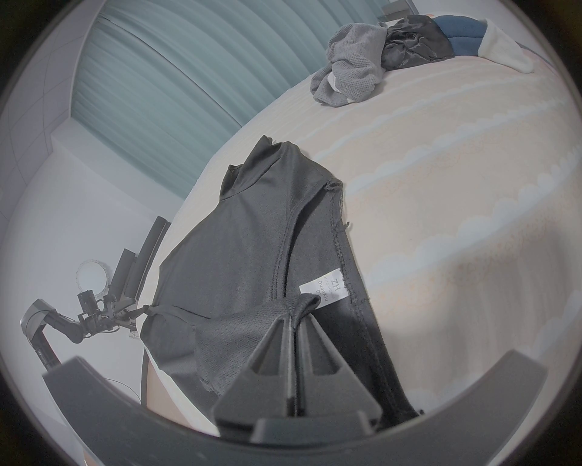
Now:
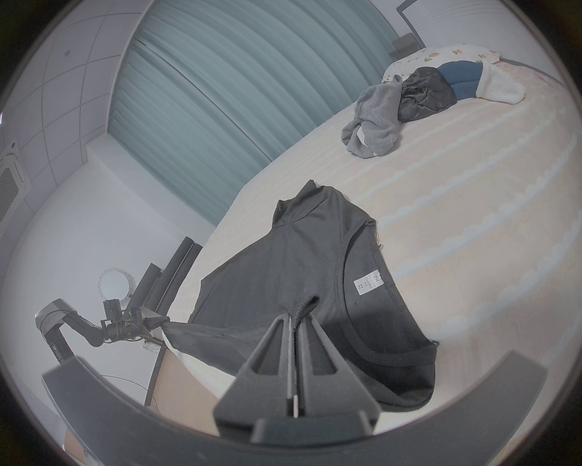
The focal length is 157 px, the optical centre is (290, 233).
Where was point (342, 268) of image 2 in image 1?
[287, 257]
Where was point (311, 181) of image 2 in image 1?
[264, 137]
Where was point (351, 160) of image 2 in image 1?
[319, 110]
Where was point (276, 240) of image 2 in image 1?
[223, 216]
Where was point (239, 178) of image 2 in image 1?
[209, 148]
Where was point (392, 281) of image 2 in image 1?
[363, 292]
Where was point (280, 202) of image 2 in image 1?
[231, 168]
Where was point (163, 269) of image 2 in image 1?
[137, 254]
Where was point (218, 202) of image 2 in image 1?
[189, 175]
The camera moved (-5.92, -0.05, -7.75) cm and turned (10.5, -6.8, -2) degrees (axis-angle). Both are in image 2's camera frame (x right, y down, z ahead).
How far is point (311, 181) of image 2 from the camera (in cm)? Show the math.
In image 1: (264, 137)
Lens distortion: too large to triangulate
Depth ≈ 37.1 cm
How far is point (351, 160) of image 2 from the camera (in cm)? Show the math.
In image 1: (319, 110)
Lens distortion: too large to triangulate
Depth ≈ 37.4 cm
